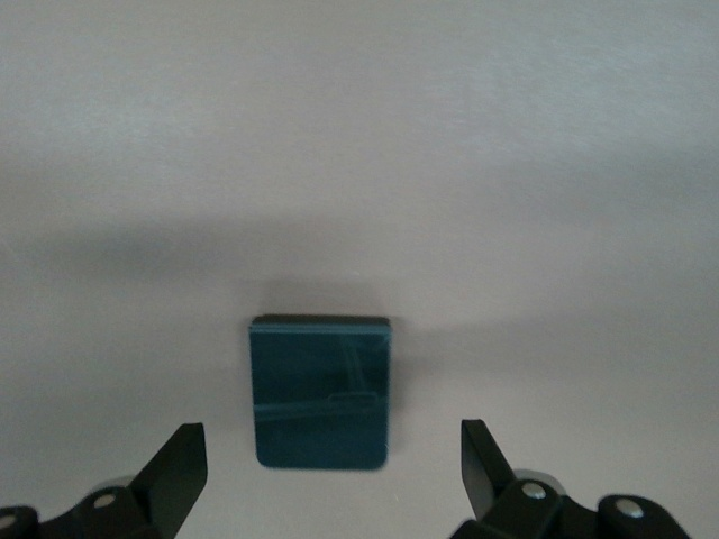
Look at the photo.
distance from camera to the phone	22 cm
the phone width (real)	7 cm
